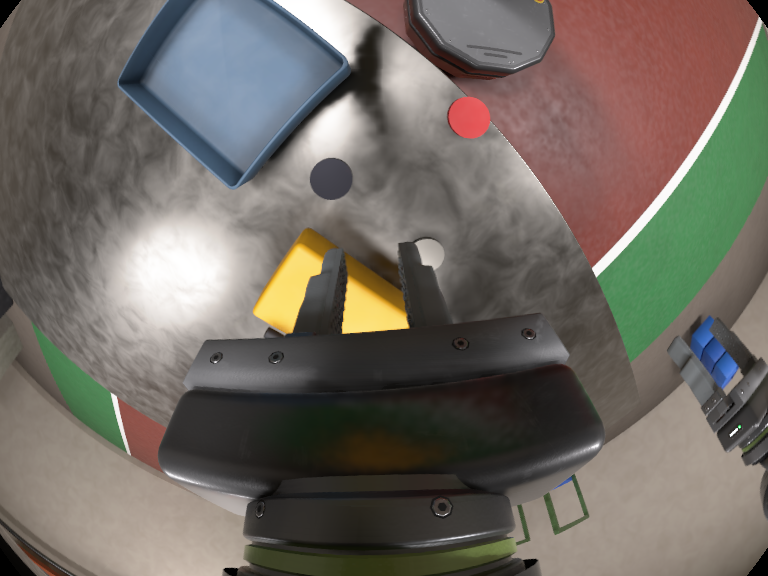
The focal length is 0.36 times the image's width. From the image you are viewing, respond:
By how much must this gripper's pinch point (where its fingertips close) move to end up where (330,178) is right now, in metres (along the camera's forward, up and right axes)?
(0.136, 0.109, -0.054)

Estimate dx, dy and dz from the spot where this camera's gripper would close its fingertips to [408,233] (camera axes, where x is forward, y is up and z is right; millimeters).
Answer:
(188, 53, 38)

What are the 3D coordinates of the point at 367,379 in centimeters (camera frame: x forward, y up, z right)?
(6.4, -2.2, -0.4)

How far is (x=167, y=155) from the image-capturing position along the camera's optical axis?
263 millimetres

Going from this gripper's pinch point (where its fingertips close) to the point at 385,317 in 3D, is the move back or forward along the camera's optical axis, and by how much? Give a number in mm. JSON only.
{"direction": "forward", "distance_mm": 186}

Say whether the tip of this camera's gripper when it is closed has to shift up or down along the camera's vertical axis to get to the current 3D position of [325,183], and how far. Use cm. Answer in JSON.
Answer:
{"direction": "up", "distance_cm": 10.4}

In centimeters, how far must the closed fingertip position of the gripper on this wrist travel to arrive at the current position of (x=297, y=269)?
16.8

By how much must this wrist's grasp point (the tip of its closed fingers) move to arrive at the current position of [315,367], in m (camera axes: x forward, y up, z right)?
(-0.094, -0.037, -0.011)

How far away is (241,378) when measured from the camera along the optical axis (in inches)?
2.58

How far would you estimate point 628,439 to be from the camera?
345.5cm

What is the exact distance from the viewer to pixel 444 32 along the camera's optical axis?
0.584 m

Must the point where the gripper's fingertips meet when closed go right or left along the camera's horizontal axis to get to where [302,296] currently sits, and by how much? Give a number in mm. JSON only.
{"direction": "left", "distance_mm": 91}

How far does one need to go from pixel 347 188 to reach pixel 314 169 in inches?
1.75

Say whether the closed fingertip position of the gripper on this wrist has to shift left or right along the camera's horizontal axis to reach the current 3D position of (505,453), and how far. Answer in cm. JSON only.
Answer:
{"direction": "right", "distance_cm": 3.1}

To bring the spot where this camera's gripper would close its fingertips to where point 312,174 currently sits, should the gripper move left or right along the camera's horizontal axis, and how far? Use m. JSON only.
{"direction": "left", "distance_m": 0.075}

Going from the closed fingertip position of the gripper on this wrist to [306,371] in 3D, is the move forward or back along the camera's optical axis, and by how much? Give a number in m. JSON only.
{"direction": "back", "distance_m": 0.096}

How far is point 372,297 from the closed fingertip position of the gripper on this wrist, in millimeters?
171

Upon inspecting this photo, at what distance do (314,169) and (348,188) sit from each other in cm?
4.6

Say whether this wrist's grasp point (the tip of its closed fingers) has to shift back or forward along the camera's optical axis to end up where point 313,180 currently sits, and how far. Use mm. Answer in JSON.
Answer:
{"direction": "forward", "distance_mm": 136}

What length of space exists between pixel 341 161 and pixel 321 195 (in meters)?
0.047
